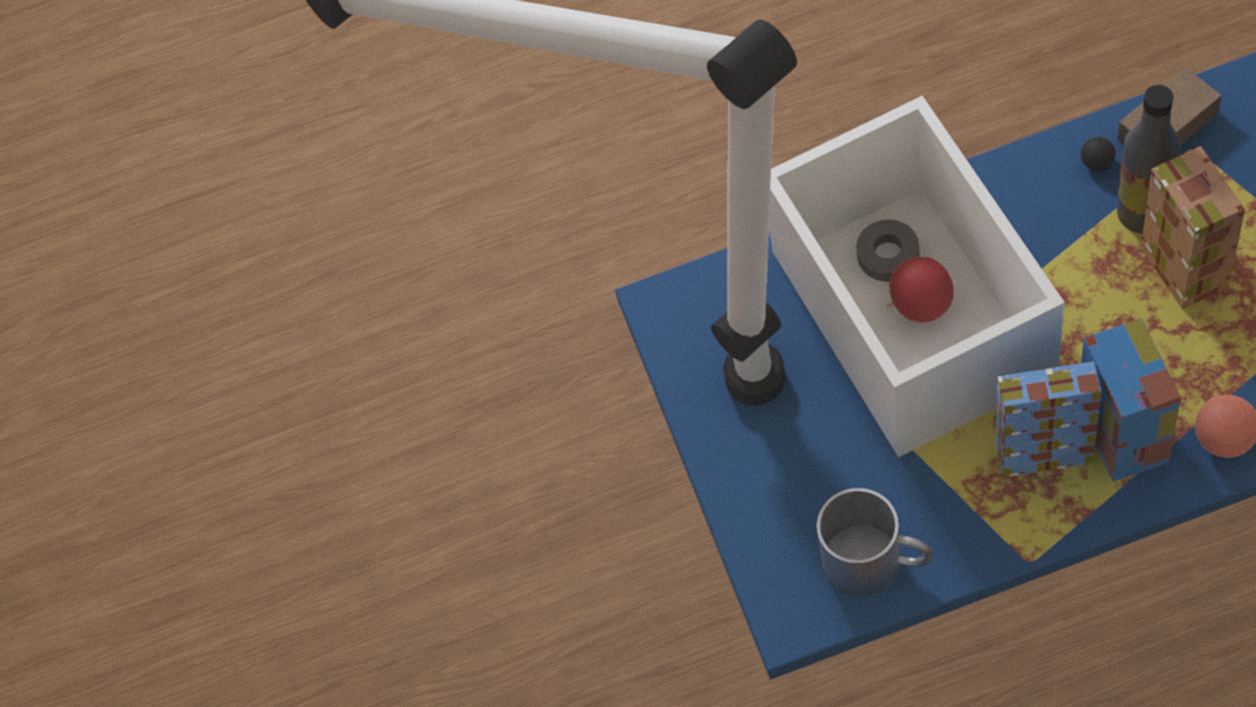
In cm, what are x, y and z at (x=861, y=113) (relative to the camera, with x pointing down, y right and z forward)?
(-39.5, 38.4, 364.7)

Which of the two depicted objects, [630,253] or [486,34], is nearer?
[486,34]

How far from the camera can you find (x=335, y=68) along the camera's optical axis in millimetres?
3836

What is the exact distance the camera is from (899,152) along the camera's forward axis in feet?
8.170

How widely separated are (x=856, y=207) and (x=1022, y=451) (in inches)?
14.63

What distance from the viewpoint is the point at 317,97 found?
3.811 m

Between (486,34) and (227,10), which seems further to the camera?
(227,10)

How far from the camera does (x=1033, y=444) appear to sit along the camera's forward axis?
2.333 m

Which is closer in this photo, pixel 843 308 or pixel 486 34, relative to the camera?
pixel 486 34

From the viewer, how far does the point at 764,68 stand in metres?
1.837

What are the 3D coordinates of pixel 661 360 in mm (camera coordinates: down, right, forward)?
(8, 39, 2522)

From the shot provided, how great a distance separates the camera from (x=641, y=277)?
355.7 cm

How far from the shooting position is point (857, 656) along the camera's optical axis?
321.1 cm

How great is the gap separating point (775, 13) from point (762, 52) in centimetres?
196.1

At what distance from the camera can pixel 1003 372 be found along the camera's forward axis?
2.370m

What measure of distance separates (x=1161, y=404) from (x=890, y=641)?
1.051 metres

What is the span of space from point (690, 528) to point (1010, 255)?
1.094 metres
